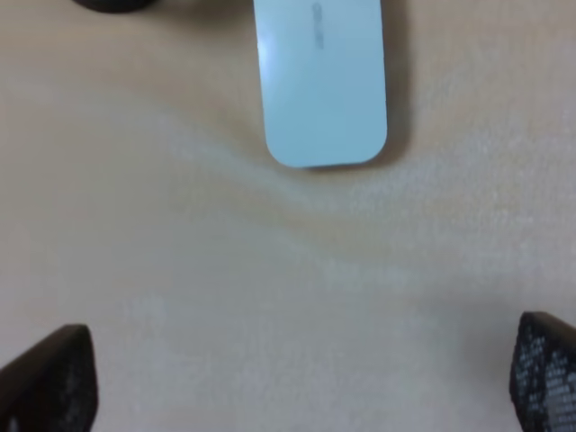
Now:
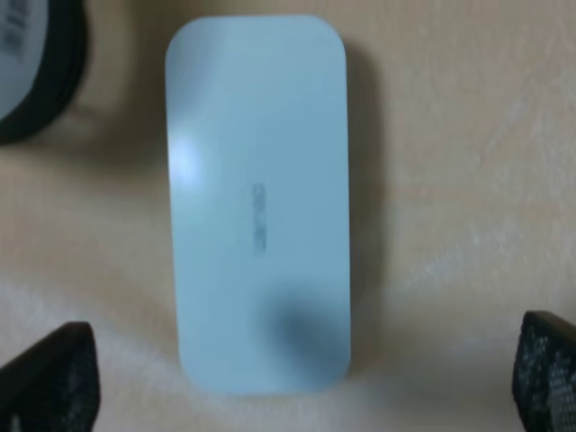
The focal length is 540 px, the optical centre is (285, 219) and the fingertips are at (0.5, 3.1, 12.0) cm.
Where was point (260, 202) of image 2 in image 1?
[319, 15]
